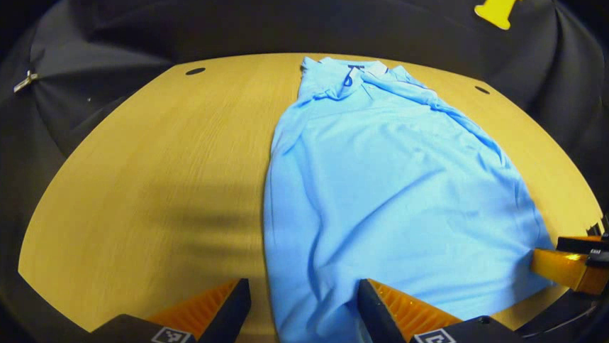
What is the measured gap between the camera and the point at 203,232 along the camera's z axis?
164mm

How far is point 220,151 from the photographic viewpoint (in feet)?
0.785

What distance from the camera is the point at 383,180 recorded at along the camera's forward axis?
207 mm

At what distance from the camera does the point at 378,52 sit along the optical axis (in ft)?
1.863

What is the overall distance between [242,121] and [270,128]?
44 mm

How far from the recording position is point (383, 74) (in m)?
0.439

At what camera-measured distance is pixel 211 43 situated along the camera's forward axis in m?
0.521

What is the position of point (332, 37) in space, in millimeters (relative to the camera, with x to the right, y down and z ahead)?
(72, -422, 532)

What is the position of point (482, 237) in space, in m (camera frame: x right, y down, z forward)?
(0.161, 0.065, 0.152)

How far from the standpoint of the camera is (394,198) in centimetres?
18.7

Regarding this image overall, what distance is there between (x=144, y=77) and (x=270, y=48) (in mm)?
401

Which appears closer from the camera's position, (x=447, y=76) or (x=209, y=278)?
(x=209, y=278)

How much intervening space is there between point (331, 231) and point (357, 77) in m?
0.341

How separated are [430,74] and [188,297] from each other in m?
0.719

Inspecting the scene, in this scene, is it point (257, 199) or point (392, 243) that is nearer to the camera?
point (392, 243)

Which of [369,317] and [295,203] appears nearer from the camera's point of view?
[369,317]

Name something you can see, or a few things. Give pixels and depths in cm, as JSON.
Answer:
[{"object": "wooden table", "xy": [152, 195], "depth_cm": 19.1}, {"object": "light blue polo shirt", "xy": [393, 209], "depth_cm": 17.9}]

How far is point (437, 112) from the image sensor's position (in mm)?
318
